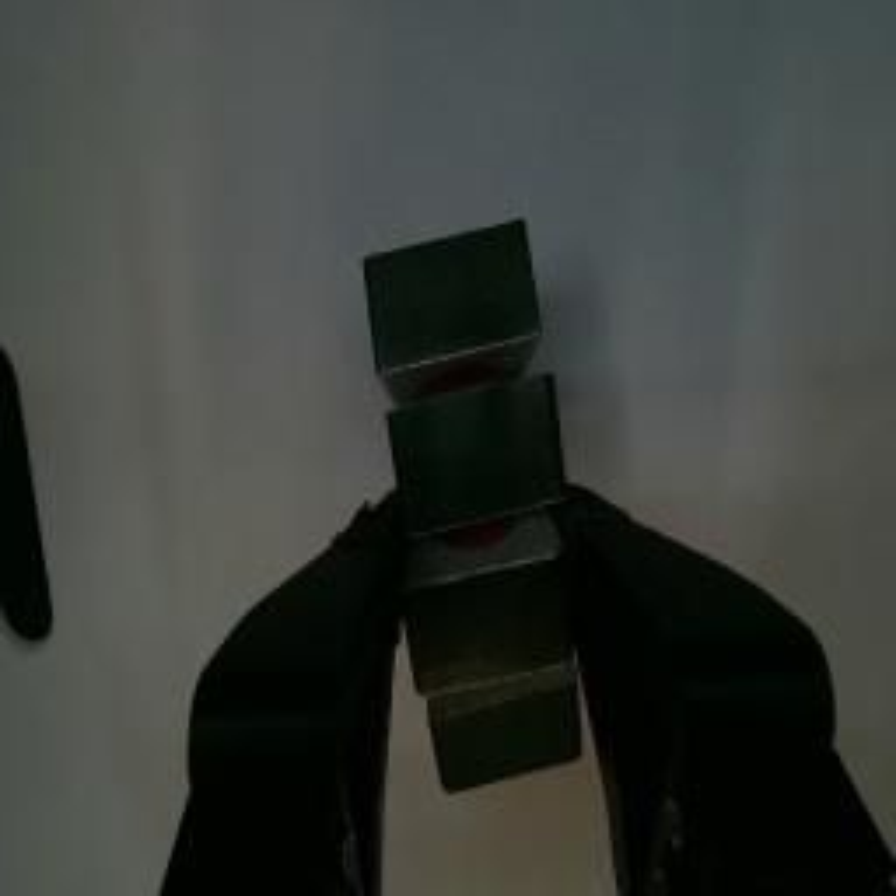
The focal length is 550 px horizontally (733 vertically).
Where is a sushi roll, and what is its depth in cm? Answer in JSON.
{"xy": [467, 421], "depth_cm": 10.6}
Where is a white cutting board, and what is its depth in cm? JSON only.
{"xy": [719, 281], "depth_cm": 15.0}
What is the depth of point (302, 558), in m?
0.174
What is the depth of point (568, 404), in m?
0.159
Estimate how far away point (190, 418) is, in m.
0.173
